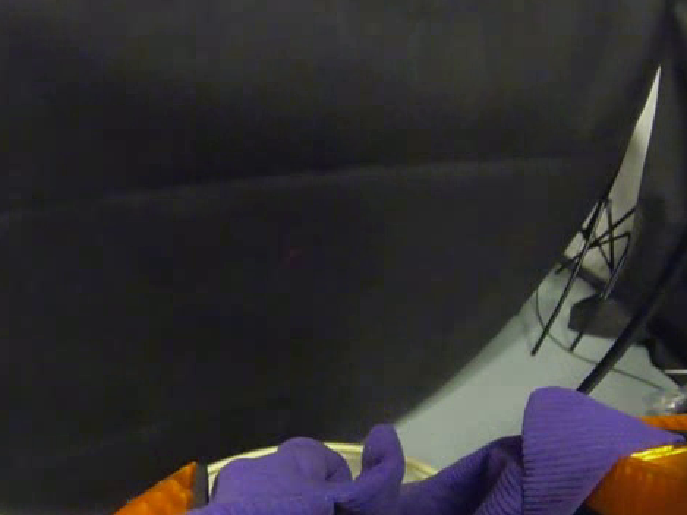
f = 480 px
Which one is less deep in the scene, the spot at pixel [183, 321] or the spot at pixel [35, 344]? The spot at pixel [35, 344].
Which one is less deep in the scene, the spot at pixel [388, 408] or the spot at pixel [270, 91]? The spot at pixel [270, 91].
Which one is less deep in the scene, the spot at pixel [324, 185] or the spot at pixel [523, 179]? The spot at pixel [324, 185].
The spot at pixel [324, 185] from the spot at pixel [388, 408], distance (cm)? 51.6 cm.
What's the depth to the spot at pixel [10, 392] (cm)? 37.5 cm.
How far do you reckon the spot at pixel [183, 321] is from the spot at pixel [35, 344] (cm)? 15.2 cm.
How much is the distance from the spot at pixel [10, 392] to the spot at pixel [270, 91] (cm)? 42.4 cm.
